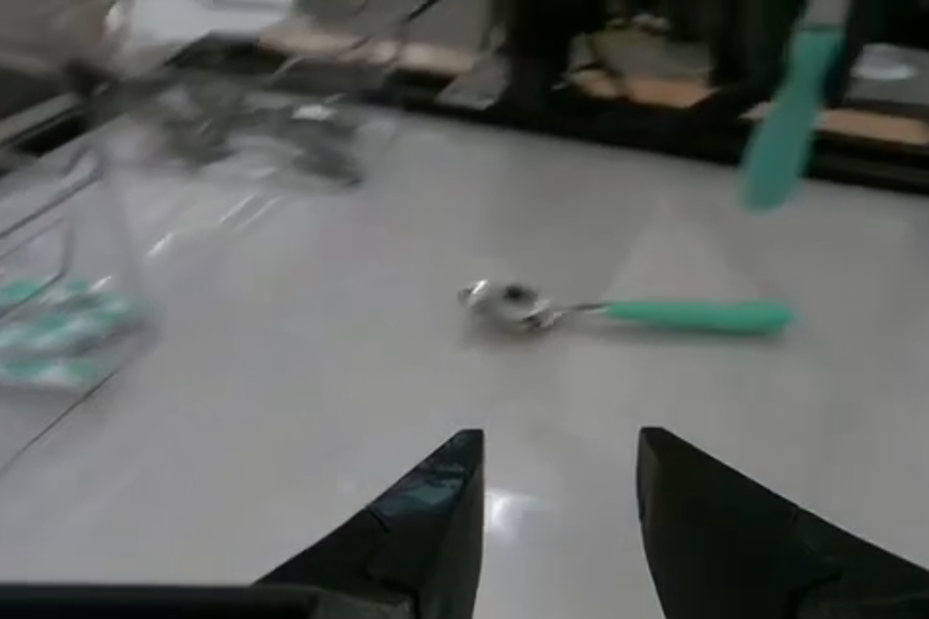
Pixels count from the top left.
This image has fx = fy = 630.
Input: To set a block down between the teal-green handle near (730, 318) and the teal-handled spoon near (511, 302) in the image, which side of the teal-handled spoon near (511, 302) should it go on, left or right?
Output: right
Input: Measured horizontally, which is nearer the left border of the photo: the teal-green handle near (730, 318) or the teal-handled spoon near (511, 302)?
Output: the teal-handled spoon
